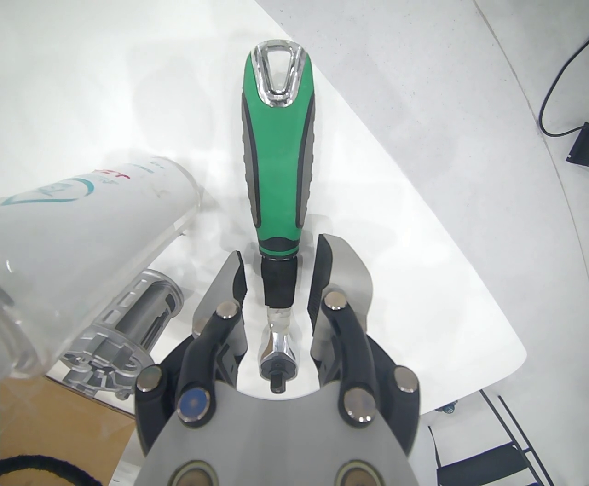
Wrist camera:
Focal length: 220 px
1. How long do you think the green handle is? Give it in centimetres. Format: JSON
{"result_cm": 8.7}
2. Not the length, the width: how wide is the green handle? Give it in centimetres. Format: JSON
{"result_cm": 2.7}
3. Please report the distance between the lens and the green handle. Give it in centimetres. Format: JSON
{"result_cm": 7.7}
